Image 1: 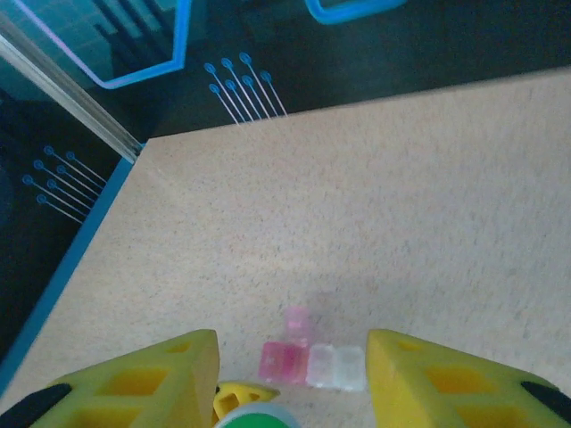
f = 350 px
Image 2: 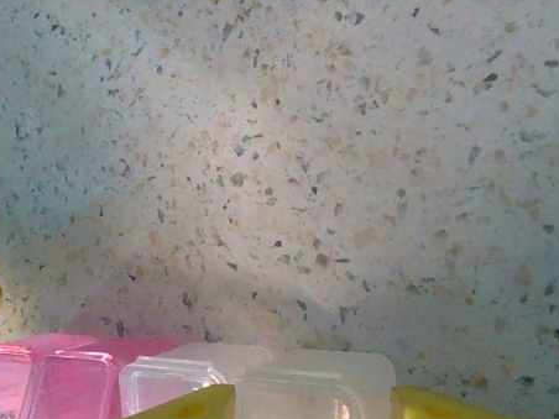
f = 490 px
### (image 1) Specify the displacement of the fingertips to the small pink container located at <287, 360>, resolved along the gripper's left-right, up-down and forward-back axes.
0.001 meters to the left, then 0.230 meters down, then 0.199 meters forward

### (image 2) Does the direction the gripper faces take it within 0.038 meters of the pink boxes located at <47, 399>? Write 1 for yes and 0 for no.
0

